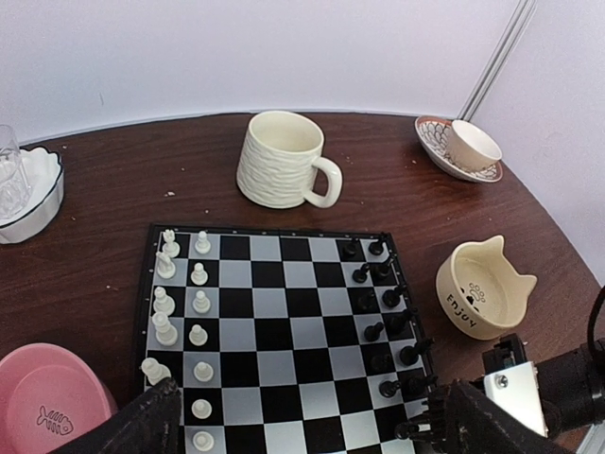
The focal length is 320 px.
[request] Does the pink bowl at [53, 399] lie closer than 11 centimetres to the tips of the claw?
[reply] no
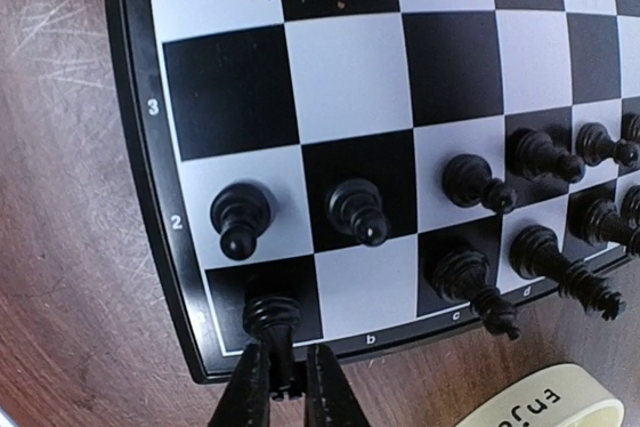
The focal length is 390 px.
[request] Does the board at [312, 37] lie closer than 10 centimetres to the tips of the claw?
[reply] yes
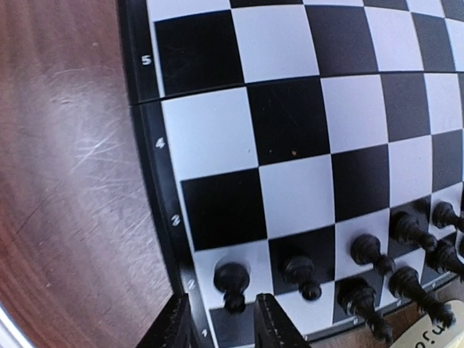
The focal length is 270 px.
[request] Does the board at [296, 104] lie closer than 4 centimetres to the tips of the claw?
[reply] no
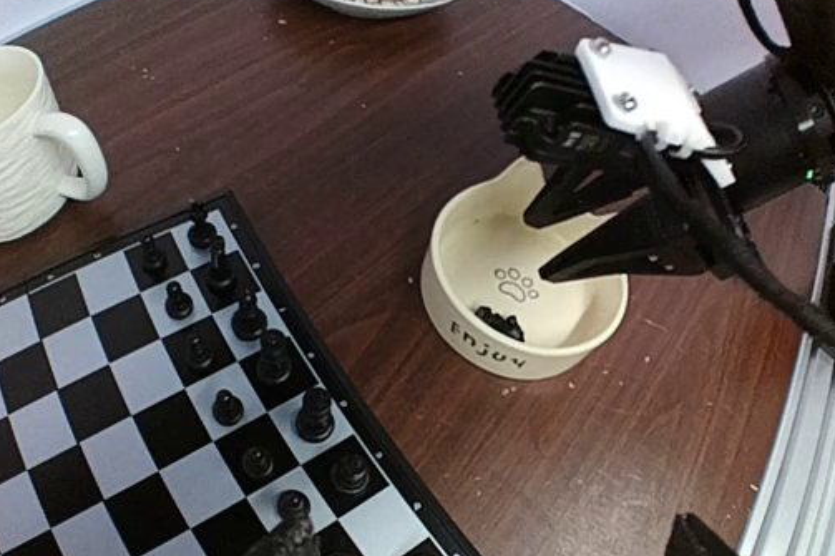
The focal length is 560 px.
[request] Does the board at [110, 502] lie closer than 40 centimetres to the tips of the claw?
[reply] yes
